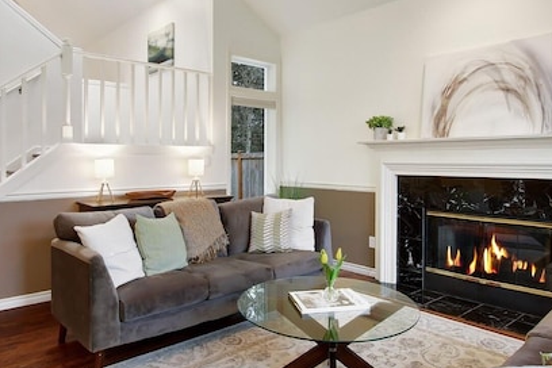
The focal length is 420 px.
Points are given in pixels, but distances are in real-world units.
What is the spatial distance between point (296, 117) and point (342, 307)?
344 cm

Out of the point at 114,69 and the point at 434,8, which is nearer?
the point at 434,8

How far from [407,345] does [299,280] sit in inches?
33.1

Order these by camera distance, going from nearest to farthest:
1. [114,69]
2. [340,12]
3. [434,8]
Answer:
[434,8] < [340,12] < [114,69]

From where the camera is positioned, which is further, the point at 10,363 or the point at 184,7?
the point at 184,7

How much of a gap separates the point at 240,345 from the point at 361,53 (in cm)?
335

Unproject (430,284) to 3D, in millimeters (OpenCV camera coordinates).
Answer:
(1524, 985, 4275)

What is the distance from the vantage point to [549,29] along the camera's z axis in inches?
134

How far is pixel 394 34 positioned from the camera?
14.3 ft

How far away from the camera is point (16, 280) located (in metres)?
3.64

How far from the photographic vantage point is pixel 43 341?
9.67 feet

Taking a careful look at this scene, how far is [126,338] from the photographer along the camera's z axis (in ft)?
8.24

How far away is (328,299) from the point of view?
2.47 m

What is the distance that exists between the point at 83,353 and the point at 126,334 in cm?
50

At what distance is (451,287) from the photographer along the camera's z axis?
162 inches

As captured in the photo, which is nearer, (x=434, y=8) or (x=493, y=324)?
(x=493, y=324)

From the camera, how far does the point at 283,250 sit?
145 inches

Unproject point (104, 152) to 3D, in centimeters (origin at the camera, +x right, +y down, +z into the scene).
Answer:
(-177, -33, 420)

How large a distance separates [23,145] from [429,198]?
3934mm

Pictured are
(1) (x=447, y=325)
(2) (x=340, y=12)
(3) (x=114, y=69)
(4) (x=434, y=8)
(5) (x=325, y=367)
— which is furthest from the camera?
(3) (x=114, y=69)

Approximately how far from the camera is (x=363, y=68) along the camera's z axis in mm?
4664

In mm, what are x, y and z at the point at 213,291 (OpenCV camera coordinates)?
(-435, 729, 2885)

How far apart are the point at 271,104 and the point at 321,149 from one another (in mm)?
981
